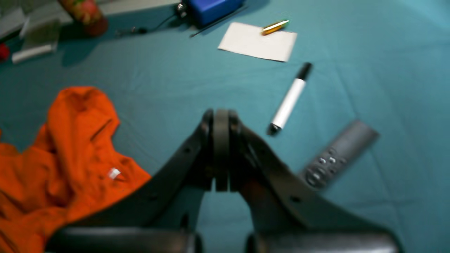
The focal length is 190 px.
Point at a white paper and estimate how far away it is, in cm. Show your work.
Pixel: (244, 41)
Endpoints: (224, 35), (292, 48)
Size in pixels = √((292 − 224)² + (48 − 35)²) = 69 px
Real size ≈ 14.0 cm
Depth = focal length × real size / size in pixels = 190 × 14.0 / 69 = 38.6 cm
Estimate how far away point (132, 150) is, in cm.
30.9
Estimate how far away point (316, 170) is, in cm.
26.9
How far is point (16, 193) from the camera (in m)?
0.28
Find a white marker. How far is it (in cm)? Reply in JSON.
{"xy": [282, 116], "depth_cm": 30.3}
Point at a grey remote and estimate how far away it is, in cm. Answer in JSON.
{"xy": [327, 166], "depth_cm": 27.0}
